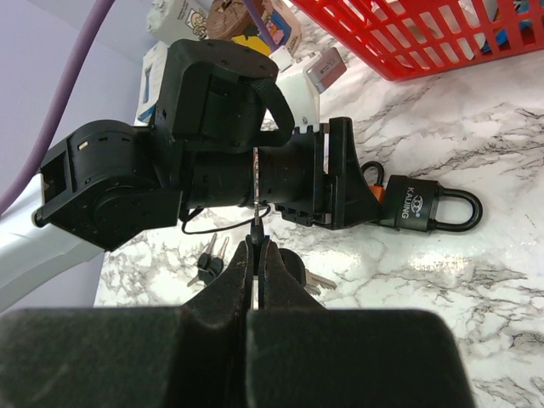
Query: The camera defines the axes x right, y down, z forward. What's the position of the black curved shackle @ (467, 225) relative to it in cm?
Result: (17.7, 1.8, 30.3)
Query: Using a camera-centered coordinate system with x right, y down, z forward, where is the smaller black padlock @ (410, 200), in cm?
Result: (13.5, -0.6, 32.8)
